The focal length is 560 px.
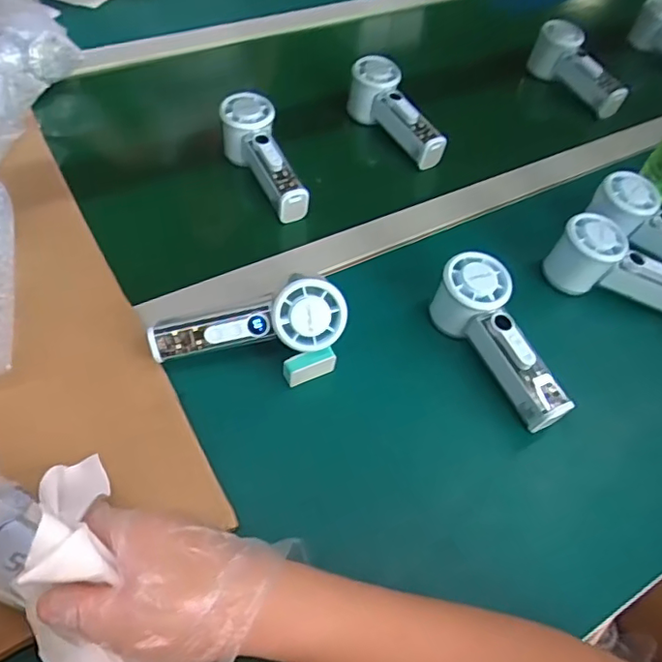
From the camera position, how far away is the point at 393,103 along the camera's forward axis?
2.096 ft

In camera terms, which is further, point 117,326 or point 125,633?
point 117,326

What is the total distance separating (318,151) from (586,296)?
39.1 cm

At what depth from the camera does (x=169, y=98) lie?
136.5 cm

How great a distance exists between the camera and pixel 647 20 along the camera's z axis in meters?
0.83

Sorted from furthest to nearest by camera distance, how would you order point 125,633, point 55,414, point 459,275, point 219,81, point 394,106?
point 219,81 → point 394,106 → point 459,275 → point 55,414 → point 125,633

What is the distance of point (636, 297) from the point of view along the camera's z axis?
53.0cm

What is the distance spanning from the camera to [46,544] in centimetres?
27.8

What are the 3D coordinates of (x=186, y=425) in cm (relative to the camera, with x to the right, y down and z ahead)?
(-10.8, 7.1, 41.9)

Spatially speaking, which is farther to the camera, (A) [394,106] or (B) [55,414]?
(A) [394,106]

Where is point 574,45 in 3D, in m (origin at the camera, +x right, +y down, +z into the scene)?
(0.317, -0.372, 0.725)

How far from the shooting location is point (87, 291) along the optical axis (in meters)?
0.49

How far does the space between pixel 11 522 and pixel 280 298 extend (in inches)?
8.81

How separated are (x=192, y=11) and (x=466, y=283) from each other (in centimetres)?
75.0

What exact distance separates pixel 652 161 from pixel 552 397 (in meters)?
0.36

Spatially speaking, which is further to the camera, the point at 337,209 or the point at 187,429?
the point at 337,209

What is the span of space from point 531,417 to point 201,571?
275 millimetres

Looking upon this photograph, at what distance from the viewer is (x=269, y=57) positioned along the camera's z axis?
1279mm

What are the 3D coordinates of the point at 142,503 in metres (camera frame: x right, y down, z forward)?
(-0.128, 0.117, 0.379)

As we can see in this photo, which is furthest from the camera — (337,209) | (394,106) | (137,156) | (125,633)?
(137,156)

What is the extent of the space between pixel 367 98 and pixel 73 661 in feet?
2.00

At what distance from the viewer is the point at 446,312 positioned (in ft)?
1.61

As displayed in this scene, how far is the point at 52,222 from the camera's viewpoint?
53.6 cm
